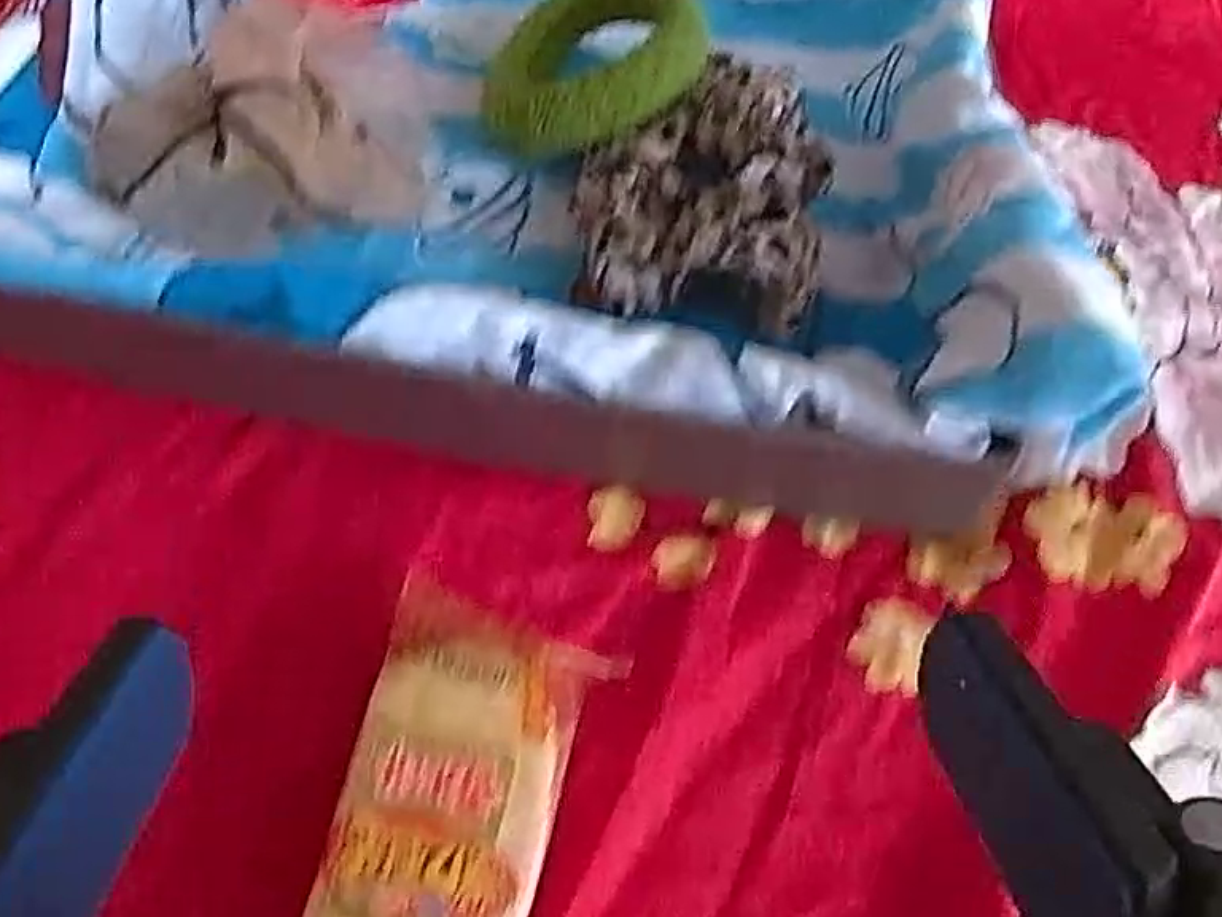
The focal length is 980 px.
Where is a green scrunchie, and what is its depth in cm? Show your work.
Pixel: (532, 112)
Endpoints: (480, 114), (700, 10)
Size in the image = sqrt((700 - 480)^2 + (114 - 10)^2) = 243 px
Real size: about 7.0 cm
Depth = focal length * real size / size in the image = 980 * 7.0 / 243 = 28.2 cm
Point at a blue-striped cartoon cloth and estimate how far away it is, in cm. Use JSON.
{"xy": [965, 327], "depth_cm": 20.6}
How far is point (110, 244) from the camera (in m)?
0.24
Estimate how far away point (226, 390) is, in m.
0.23
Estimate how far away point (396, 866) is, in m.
0.15
